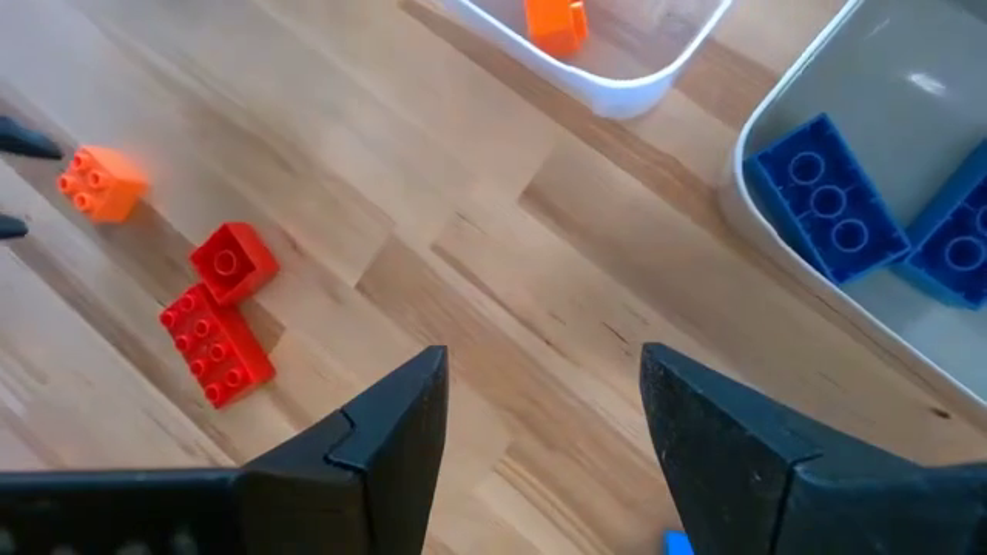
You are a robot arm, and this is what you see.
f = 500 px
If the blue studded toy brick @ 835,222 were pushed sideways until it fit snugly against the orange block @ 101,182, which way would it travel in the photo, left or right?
left
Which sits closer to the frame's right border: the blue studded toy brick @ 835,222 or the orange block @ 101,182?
the blue studded toy brick
